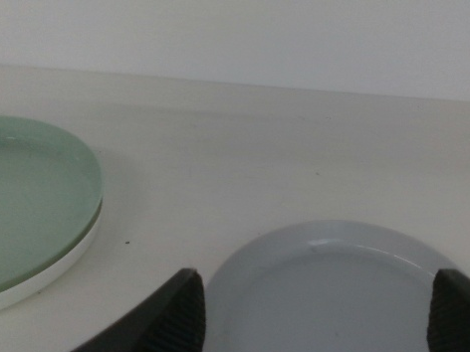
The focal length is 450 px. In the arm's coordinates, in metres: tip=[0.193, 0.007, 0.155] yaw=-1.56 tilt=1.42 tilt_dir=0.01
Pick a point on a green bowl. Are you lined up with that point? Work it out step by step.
Green bowl: at (28, 199)
Going straight down, the gripper lands: below the image
Error right in the image ≈ -0.237 m
Error up in the image ≈ 0.239 m
Image right, in the arm's axes = (cos(yaw), sin(yaw)) = (cos(-1.56), sin(-1.56)) = (0.011, -1.000)
Image up, in the arm's axes = (-sin(yaw), cos(yaw)) = (1.000, 0.011)
Move = error right * image right + error up * image up = -0.237 * (0.011, -1.000) + 0.239 * (1.000, 0.011) = (0.236, 0.240) m
Goal = tip + move = (0.193, 0.007) + (0.236, 0.240) = (0.429, 0.247) m
Distance to move = sqrt(0.236^2 + 0.240^2) = 0.337 m
Lined up (within 0.02 m)? 0.337 >= 0.02, so no
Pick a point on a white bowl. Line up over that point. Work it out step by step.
White bowl: at (62, 265)
Going straight down, the gripper lands: below the image
Error right in the image ≈ -0.169 m
Error up in the image ≈ 0.156 m
Image right, in the arm's axes = (cos(yaw), sin(yaw)) = (cos(-1.56), sin(-1.56)) = (0.011, -1.000)
Image up, in the arm's axes = (-sin(yaw), cos(yaw)) = (1.000, 0.011)
Move = error right * image right + error up * image up = -0.169 * (0.011, -1.000) + 0.156 * (1.000, 0.011) = (0.154, 0.171) m
Goal = tip + move = (0.193, 0.007) + (0.154, 0.171) = (0.347, 0.178) m
Distance to move = sqrt(0.154^2 + 0.171^2) = 0.230 m
Already lined up (within 0.02 m)? 0.230 >= 0.02, so no
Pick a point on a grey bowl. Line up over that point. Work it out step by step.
Grey bowl: at (326, 288)
Going straight down, the gripper lands: below the image
Error right in the image ≈ 0.014 m
Error up in the image ≈ 0.147 m
Image right, in the arm's axes = (cos(yaw), sin(yaw)) = (cos(-1.56), sin(-1.56)) = (0.011, -1.000)
Image up, in the arm's axes = (-sin(yaw), cos(yaw)) = (1.000, 0.011)
Move = error right * image right + error up * image up = 0.014 * (0.011, -1.000) + 0.147 * (1.000, 0.011) = (0.147, -0.012) m
Goal = tip + move = (0.193, 0.007) + (0.147, -0.012) = (0.340, -0.005) m
Distance to move = sqrt(0.147^2 + (-0.012)^2) = 0.147 m
Already lined up (within 0.02 m)? 0.147 >= 0.02, so no
